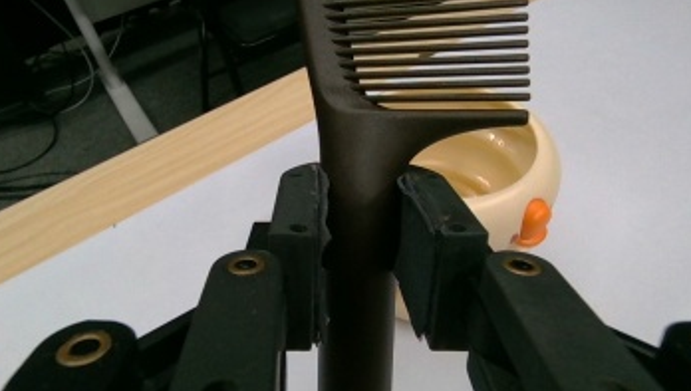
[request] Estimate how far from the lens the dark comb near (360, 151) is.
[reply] ~10.0 centimetres.
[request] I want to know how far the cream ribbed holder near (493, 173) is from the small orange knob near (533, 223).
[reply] ~7.0 centimetres.
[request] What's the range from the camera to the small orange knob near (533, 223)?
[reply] ~17.4 centimetres.
